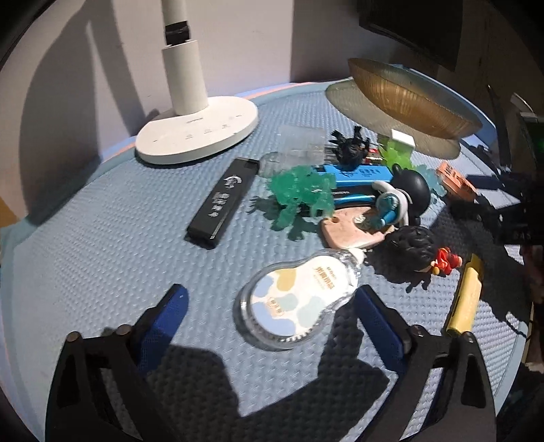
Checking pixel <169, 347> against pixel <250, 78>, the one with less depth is pixel <169, 347>.
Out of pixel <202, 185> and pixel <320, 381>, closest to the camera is pixel <320, 381>.
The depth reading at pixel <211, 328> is 106 millimeters.
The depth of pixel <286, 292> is 102 millimeters.
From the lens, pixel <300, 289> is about 103 millimeters away.
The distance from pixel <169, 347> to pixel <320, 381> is 87 millimeters.
